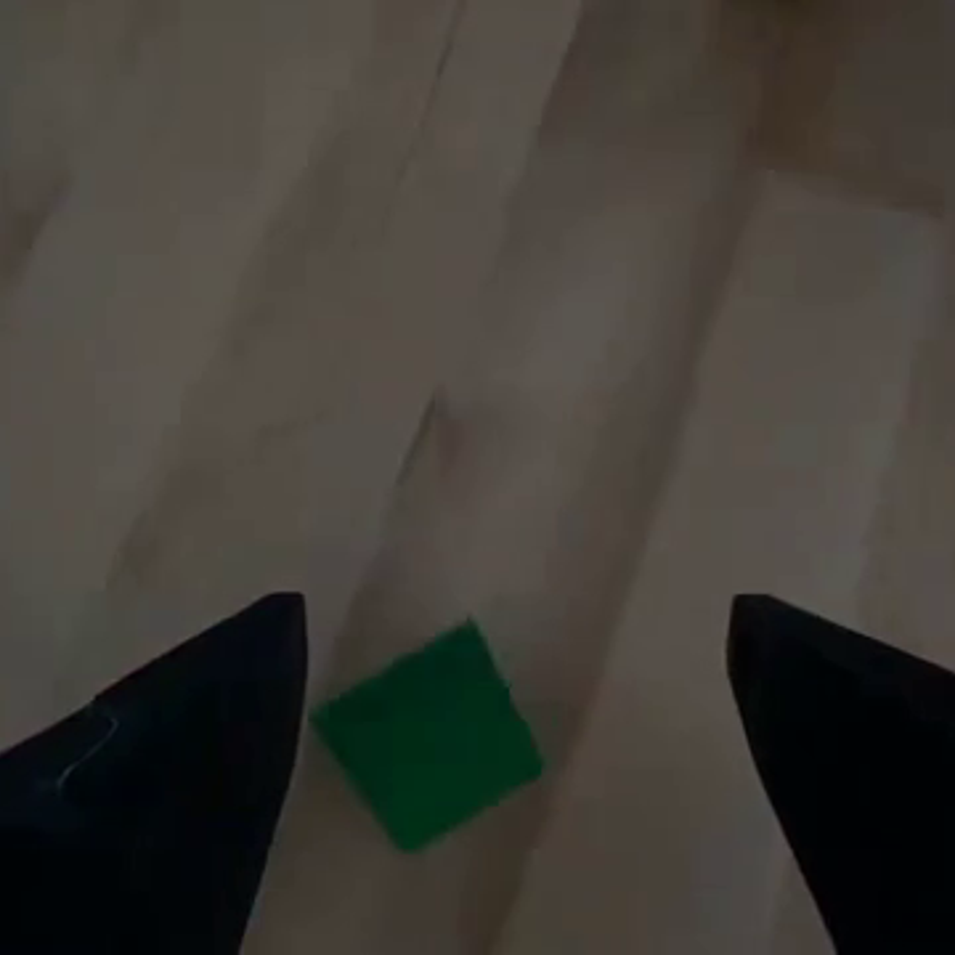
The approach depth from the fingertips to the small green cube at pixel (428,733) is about 4 cm.
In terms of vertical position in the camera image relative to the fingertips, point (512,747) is further down.
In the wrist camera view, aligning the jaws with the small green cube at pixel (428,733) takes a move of 1 cm left and 4 cm down.
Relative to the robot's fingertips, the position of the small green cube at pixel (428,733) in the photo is lower.
